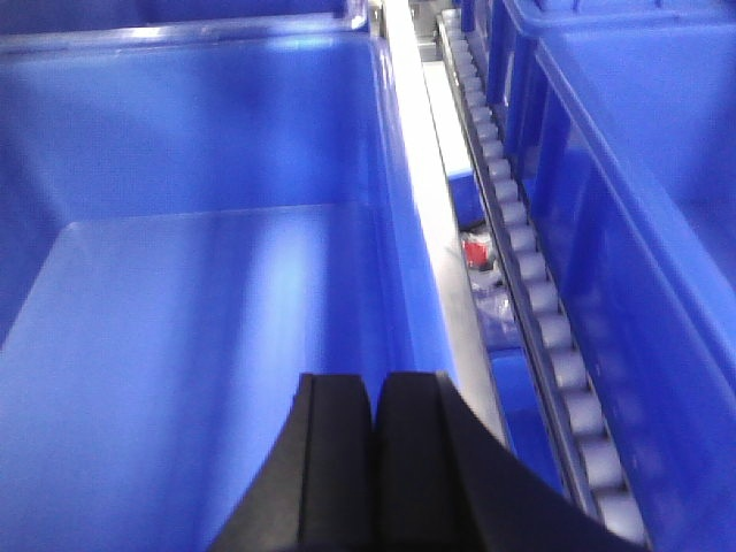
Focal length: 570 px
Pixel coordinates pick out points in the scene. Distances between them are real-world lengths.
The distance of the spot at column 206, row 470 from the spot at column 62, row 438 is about 0.10 m.
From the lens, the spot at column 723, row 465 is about 0.24 m away.
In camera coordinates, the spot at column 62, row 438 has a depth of 0.37 m.
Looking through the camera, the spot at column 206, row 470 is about 0.35 m away.
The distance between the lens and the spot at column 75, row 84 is 0.43 m.
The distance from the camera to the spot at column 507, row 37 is 0.55 m.
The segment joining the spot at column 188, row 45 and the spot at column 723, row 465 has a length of 0.42 m.
